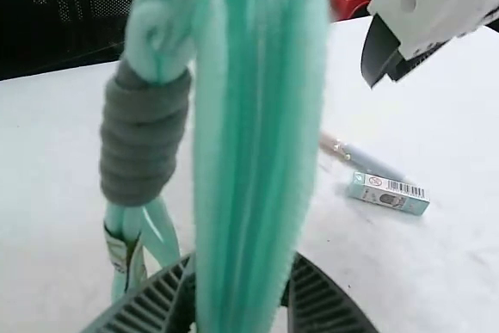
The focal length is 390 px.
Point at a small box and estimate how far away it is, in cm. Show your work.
Location: (373, 189)
Edge pixels: (385, 205), (392, 181)
Size in the image = √((392 - 385)² + (205 - 181)²) = 25 px
Real size ≈ 2.1 cm
Distance from the camera = focal length × real size / size in the image = 390 × 2.1 / 25 = 32.8 cm
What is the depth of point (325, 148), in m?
0.365
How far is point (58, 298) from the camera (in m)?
0.243
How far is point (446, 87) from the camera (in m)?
0.439
